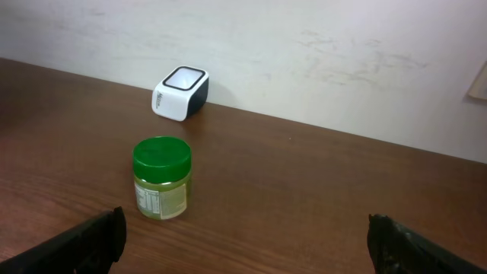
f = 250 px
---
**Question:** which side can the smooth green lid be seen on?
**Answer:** Left.

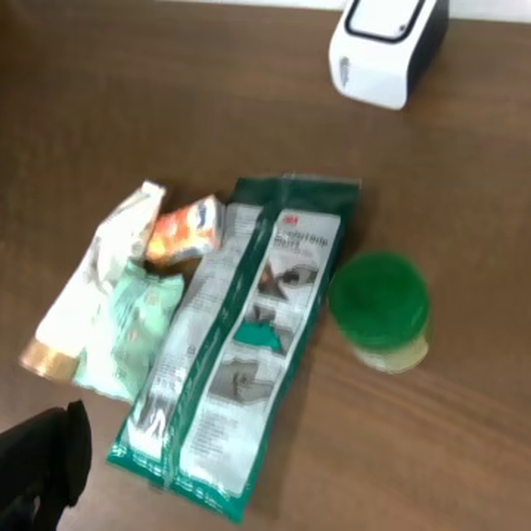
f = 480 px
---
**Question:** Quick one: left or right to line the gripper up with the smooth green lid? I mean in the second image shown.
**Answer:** Right.

